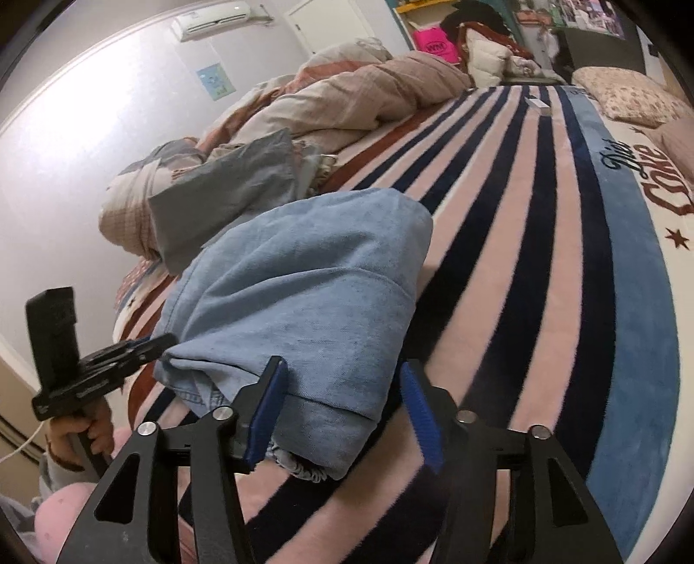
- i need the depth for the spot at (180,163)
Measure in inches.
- 19.5 inches
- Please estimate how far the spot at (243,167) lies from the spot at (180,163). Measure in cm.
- 26.1 centimetres
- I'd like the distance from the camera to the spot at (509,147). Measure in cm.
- 31.8 centimetres
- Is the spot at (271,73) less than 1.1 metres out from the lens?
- no
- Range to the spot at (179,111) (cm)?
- 160.3 centimetres
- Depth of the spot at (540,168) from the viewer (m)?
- 0.251 metres
